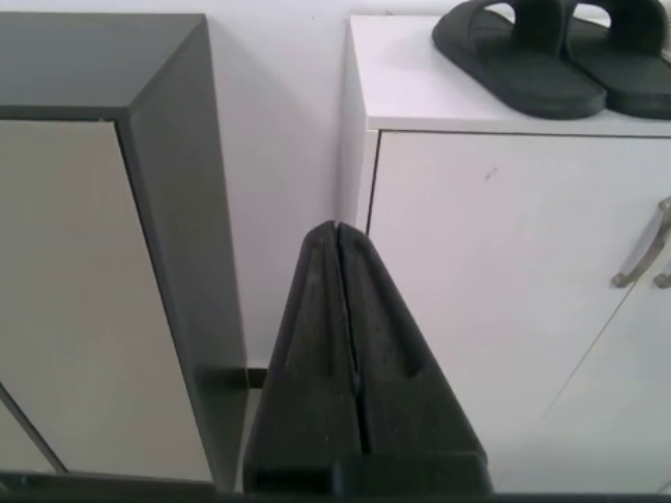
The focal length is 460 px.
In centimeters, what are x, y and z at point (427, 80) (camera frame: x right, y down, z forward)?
(6.0, -11.3, 30.8)

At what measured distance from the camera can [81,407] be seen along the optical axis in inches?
17.58

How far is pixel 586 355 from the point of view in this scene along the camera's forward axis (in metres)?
0.411

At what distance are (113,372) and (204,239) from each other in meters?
0.149

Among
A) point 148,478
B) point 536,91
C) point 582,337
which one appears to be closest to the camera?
point 536,91

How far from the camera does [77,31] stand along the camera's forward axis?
0.344m

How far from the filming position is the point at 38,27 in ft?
1.141

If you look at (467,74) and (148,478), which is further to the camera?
(148,478)

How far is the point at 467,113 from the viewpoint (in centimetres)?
27.5

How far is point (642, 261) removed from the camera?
0.335 meters

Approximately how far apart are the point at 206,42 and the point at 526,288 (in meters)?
0.340

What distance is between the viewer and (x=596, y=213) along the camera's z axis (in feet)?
1.029

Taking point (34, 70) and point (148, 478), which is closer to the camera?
point (34, 70)

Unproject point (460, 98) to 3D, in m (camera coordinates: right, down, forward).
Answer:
(0.077, -0.095, 0.291)

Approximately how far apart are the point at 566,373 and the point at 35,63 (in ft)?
1.622

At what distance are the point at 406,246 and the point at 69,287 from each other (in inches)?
10.11

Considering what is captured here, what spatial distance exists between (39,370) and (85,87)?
280 millimetres

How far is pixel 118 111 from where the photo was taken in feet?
0.847

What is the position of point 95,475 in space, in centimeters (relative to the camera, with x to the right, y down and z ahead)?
(-31.0, 29.1, 56.0)

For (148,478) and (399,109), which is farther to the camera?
(148,478)

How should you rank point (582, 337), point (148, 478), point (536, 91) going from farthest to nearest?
1. point (148, 478)
2. point (582, 337)
3. point (536, 91)

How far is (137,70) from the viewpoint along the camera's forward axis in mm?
299

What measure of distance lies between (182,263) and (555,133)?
0.278m
